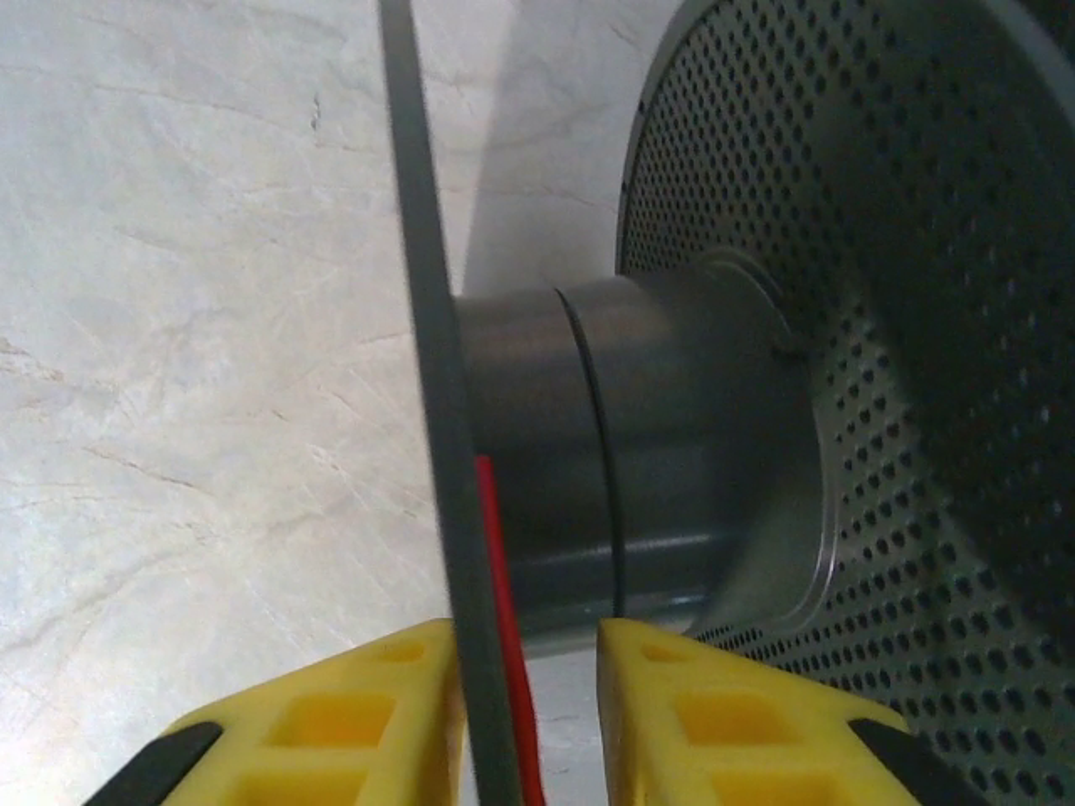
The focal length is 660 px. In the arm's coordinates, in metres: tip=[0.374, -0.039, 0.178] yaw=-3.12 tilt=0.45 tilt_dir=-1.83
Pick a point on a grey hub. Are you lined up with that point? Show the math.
Grey hub: at (672, 455)
Going straight down, the gripper lands at: (510, 591)
Offset right in the image: about 0.031 m
Offset up in the image: about 0.025 m
Image right, in the arm's axes = (cos(yaw), sin(yaw)) = (cos(-3.12), sin(-3.12)) = (-1.000, -0.022)
Image up, in the arm's axes = (-sin(yaw), cos(yaw)) = (0.022, -1.000)
Move = offset right * image right + offset up * image up = 0.031 * (-1.000, -0.022) + 0.025 * (0.022, -1.000) = (-0.030, -0.026) m
Target = tip + move = (0.374, -0.039) + (-0.030, -0.026) = (0.344, -0.065) m
Length of the move = sqrt((-0.030)^2 + (-0.026)^2) = 0.040 m
Lined up (within 0.02 m)? 0.040 >= 0.02, so no
